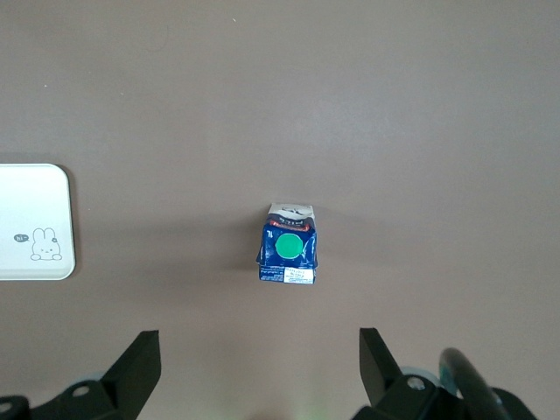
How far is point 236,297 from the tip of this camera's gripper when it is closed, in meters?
0.505

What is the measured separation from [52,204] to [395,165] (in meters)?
0.639

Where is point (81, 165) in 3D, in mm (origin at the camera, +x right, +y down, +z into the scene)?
(-371, -84, 622)

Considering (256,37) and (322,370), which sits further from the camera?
(322,370)

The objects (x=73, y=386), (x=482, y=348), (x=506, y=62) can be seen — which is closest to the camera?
(x=73, y=386)

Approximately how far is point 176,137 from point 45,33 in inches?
11.43

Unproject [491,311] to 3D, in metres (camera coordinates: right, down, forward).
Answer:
(0.404, 0.194, 0.649)

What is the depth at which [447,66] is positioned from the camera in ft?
1.942

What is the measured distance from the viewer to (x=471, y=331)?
654mm

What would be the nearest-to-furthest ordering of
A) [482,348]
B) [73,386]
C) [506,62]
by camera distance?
1. [73,386]
2. [506,62]
3. [482,348]

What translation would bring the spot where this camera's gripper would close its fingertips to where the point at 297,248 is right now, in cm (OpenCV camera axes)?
(3.0, -1.1, 27.3)

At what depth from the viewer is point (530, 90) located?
59.5 centimetres

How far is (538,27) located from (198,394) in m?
0.925

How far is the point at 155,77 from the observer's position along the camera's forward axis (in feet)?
1.971

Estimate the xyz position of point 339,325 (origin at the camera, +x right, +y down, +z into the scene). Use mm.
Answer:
(112, 222, 656)

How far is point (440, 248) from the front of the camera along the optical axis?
63.4 centimetres

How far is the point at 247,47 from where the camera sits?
592 millimetres

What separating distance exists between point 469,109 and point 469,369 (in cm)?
54.0

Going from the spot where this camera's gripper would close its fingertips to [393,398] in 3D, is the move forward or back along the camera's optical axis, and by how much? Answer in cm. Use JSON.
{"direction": "back", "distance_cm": 6.0}

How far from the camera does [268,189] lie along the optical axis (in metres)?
0.624

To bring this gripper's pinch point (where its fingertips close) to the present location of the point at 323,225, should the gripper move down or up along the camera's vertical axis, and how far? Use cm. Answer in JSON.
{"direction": "up", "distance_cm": 3.4}

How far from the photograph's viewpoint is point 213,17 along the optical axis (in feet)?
1.923

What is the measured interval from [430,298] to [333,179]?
296 millimetres

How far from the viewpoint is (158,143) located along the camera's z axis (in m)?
0.616

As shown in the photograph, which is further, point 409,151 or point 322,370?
point 322,370

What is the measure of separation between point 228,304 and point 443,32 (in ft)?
2.054
